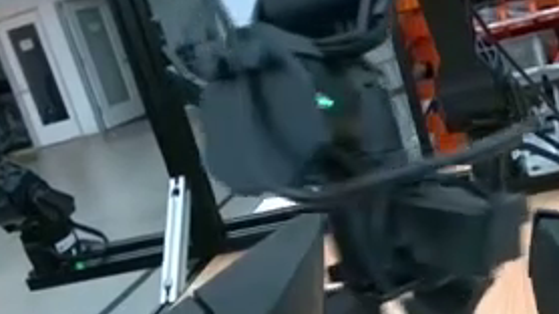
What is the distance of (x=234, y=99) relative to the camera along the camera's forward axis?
301mm

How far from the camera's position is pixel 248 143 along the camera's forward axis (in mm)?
298

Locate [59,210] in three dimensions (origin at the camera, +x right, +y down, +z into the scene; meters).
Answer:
(-0.289, 0.070, 0.911)

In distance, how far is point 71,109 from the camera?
216.61 inches

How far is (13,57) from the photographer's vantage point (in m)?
5.406

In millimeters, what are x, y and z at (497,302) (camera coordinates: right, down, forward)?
(175, 117, 506)

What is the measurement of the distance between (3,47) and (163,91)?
5082mm

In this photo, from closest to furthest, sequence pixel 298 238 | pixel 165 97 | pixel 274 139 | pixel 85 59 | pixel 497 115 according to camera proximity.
pixel 298 238
pixel 274 139
pixel 497 115
pixel 165 97
pixel 85 59

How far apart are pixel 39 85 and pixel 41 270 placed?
4877 mm

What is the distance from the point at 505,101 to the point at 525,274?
0.676ft

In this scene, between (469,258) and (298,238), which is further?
(469,258)

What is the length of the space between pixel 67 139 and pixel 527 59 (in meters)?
4.252

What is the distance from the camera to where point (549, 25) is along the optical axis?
2.178 meters

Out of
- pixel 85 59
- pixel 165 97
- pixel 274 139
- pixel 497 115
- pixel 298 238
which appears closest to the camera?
pixel 298 238

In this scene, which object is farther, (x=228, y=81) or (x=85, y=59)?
(x=85, y=59)

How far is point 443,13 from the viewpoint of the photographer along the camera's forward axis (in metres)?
0.613

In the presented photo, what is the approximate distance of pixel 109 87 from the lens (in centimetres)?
549.0

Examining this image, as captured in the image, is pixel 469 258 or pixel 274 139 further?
pixel 469 258

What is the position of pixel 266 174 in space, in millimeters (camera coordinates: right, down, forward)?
(-5, 7, 293)

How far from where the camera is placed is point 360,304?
12.68 inches

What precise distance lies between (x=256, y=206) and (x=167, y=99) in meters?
0.211

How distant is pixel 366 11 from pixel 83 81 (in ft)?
17.772

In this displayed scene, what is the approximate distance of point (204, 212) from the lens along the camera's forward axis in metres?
0.816
